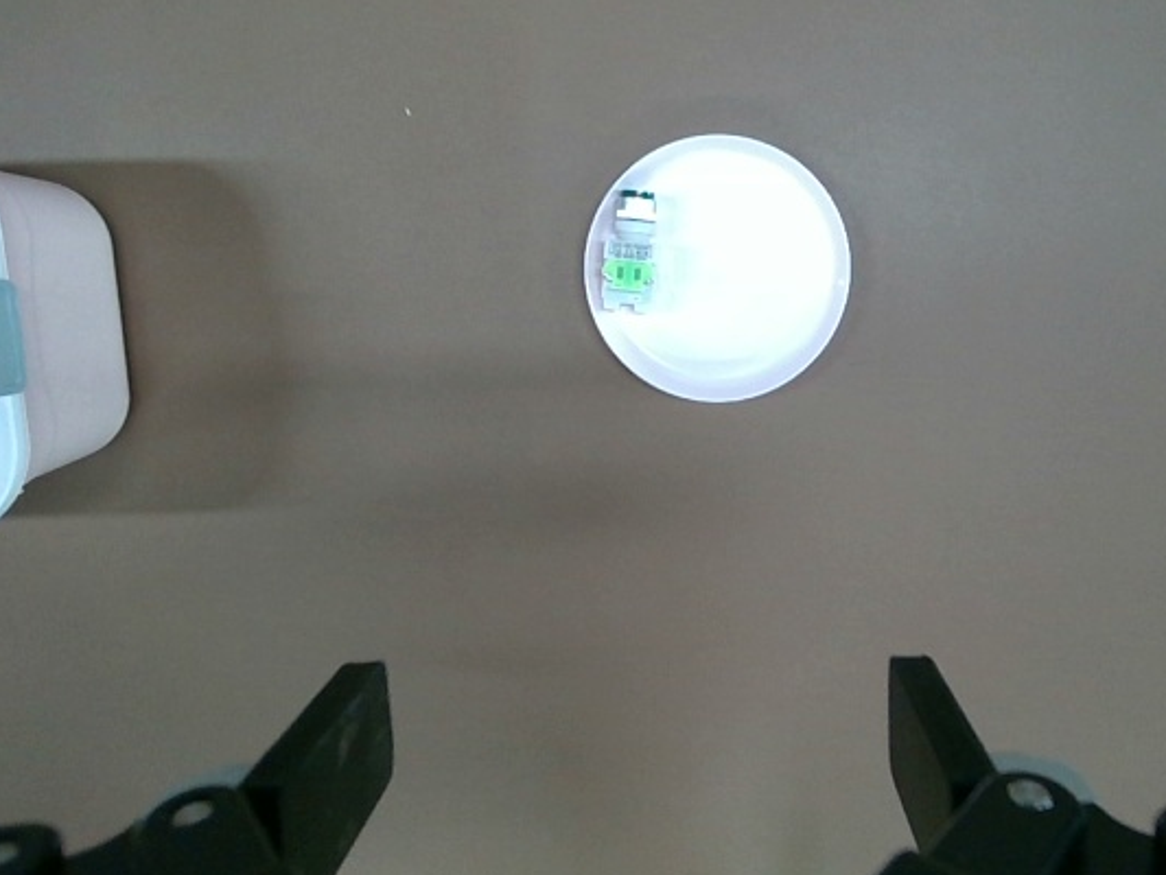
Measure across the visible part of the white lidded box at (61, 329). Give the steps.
True size ≈ 18.6 cm
Endpoints: (61, 187), (61, 467)
Size in the image = 467 - 187 = 280 px
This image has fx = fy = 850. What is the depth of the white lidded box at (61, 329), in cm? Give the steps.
Depth = focal length · true size / size in the image = 850 · 18.6 / 280 = 56.5 cm
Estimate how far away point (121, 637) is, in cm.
64.5
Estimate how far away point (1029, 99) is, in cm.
58.4
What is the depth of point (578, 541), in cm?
63.0
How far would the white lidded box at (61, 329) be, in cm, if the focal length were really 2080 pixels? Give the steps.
Depth = focal length · true size / size in the image = 2080 · 18.6 / 280 = 138.2 cm
